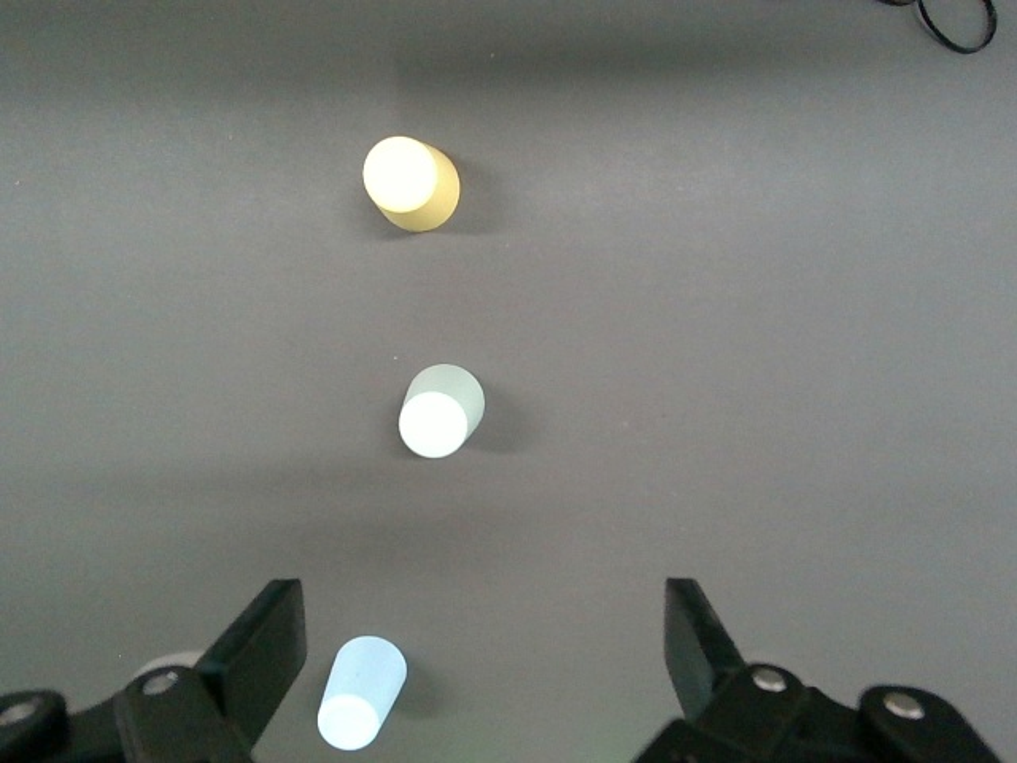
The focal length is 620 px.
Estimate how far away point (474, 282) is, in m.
0.572
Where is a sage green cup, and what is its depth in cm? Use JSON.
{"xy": [440, 410], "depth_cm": 50.3}
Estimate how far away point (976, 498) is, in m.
0.603
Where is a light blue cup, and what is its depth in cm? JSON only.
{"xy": [363, 693], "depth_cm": 56.5}
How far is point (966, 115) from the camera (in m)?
0.539
